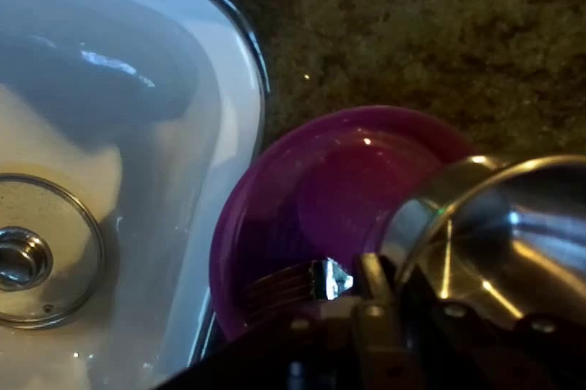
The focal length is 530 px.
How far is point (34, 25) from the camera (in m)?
0.436
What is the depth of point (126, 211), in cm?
51.8
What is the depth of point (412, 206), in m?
0.165
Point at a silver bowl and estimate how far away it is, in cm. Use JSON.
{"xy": [530, 236], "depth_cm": 19.1}
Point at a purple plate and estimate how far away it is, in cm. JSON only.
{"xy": [319, 195], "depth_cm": 29.9}
